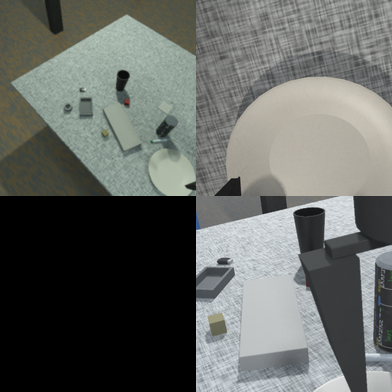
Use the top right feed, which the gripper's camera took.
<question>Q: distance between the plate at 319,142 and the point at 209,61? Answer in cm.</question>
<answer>~14.4 cm</answer>
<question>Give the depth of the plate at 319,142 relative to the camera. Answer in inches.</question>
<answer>~10.8 in</answer>
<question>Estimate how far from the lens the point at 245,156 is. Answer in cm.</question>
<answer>~27.7 cm</answer>
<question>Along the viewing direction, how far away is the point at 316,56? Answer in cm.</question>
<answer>~25.9 cm</answer>
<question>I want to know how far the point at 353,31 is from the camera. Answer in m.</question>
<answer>~0.250 m</answer>
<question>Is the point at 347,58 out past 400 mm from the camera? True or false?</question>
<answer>False</answer>
